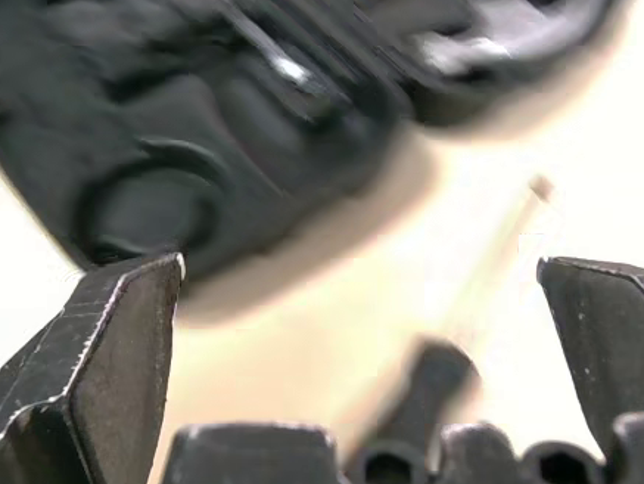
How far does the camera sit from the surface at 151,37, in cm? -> Roughly 26 cm from the viewpoint.
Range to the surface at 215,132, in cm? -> It's roughly 23 cm from the lens.
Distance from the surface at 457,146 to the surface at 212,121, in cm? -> Around 10 cm.
